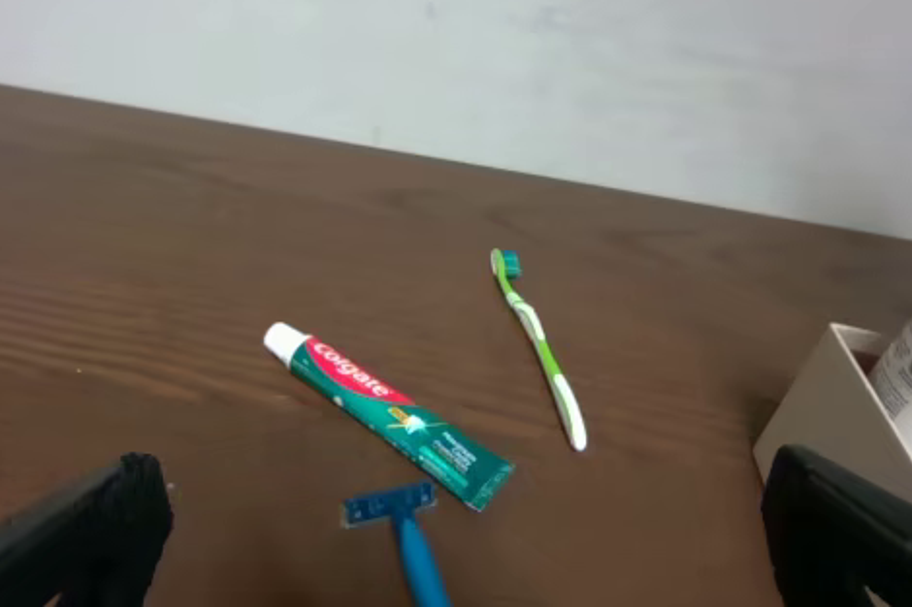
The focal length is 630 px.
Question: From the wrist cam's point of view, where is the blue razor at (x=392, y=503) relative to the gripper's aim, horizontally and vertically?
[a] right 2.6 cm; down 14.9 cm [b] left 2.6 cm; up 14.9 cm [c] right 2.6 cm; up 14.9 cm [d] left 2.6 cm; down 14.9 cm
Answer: [d]

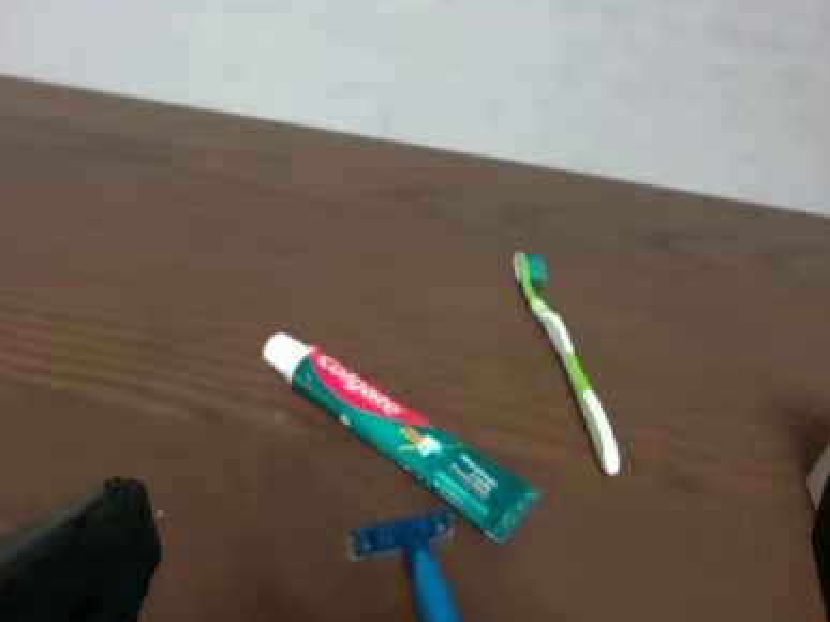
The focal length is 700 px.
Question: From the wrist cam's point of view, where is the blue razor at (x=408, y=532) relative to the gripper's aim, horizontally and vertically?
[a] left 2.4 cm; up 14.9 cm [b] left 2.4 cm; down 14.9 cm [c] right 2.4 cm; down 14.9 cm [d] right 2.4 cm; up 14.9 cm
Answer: [b]

